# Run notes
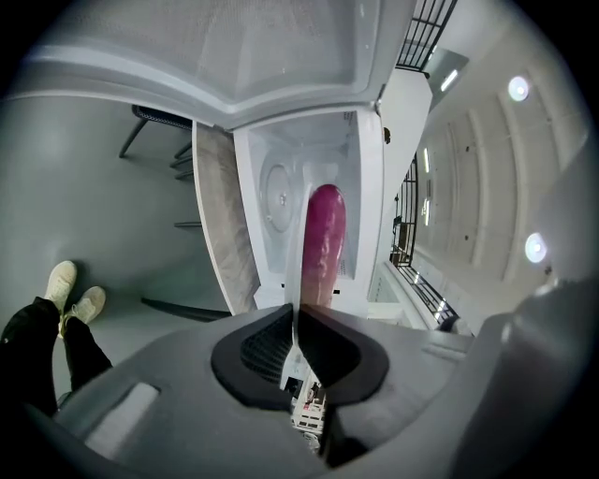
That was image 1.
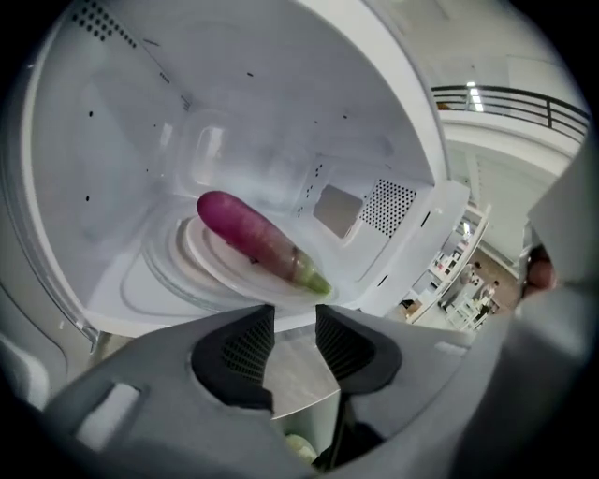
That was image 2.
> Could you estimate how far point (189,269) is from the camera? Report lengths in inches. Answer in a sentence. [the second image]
The camera sees point (189,269) at a depth of 4.4 in.
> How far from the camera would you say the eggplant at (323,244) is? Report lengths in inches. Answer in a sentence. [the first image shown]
The photo places the eggplant at (323,244) at a depth of 4.6 in.
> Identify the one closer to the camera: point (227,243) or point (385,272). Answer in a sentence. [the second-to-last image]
Weighing point (227,243) against point (385,272) for camera distance, the nearer is point (227,243).
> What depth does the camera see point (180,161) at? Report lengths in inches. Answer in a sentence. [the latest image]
In camera coordinates, point (180,161) has a depth of 7.9 in.
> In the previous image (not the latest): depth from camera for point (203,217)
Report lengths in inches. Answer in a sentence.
The photo places point (203,217) at a depth of 7.3 in.
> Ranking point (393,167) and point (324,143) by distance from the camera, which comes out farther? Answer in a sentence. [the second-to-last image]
Measured from the camera, the farther of point (393,167) and point (324,143) is point (393,167).
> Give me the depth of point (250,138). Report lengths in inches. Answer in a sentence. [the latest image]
Point (250,138) appears at a camera distance of 9.4 in.
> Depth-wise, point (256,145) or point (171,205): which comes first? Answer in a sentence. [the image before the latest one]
Measured from the camera, the closer of point (256,145) and point (171,205) is point (256,145).
